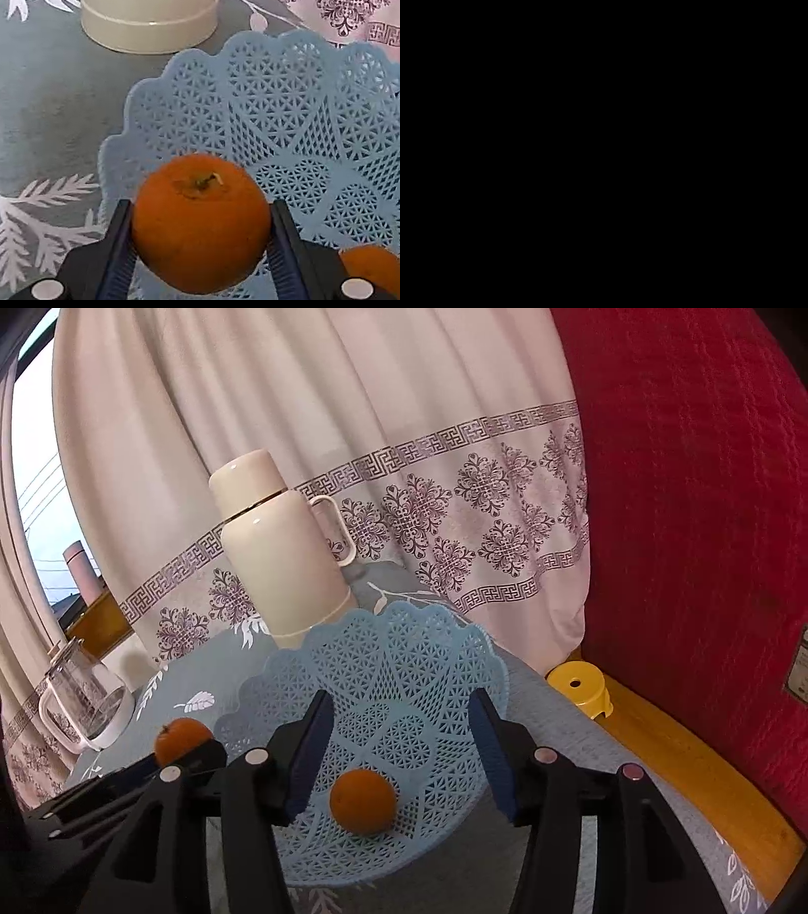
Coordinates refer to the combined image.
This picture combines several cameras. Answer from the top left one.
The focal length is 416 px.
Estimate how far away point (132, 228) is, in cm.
10.8
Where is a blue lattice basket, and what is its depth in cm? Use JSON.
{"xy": [338, 138], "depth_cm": 25.7}
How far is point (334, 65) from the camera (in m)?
0.260
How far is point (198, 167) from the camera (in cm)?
11.2
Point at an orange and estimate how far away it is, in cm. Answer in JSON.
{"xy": [201, 222], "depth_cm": 10.0}
